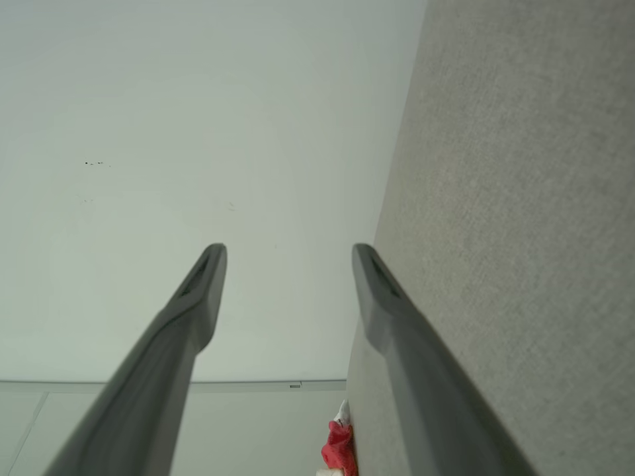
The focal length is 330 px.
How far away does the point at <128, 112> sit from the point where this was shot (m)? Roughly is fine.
0.53 metres
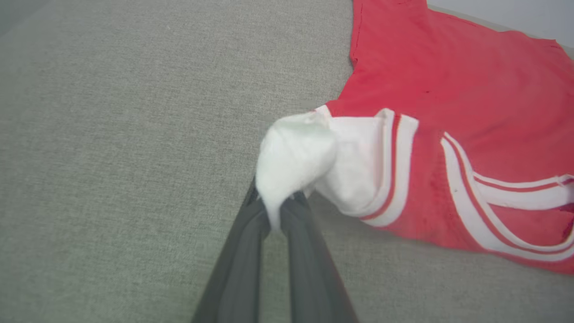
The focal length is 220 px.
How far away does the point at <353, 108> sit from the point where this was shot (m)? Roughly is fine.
0.18 metres
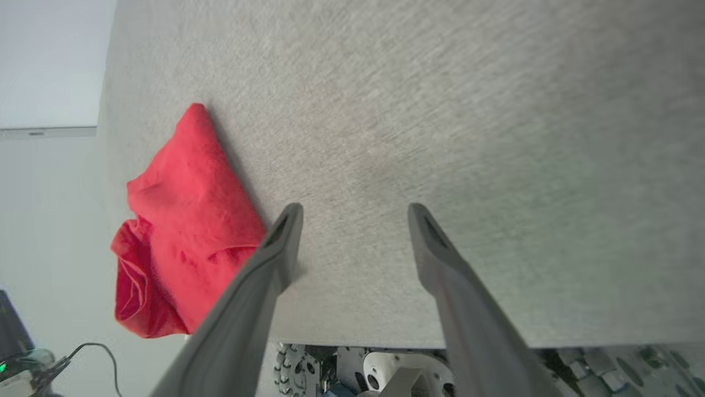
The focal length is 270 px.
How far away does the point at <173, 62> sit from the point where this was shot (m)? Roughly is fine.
0.21 metres
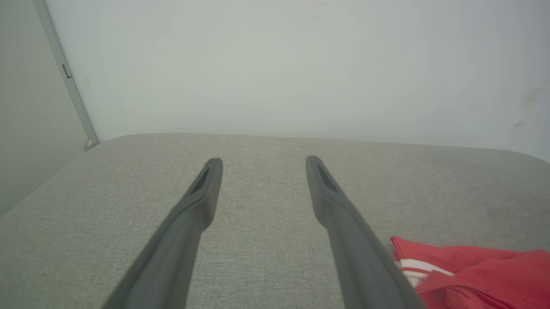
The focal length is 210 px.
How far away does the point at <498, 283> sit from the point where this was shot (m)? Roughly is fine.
0.18 metres
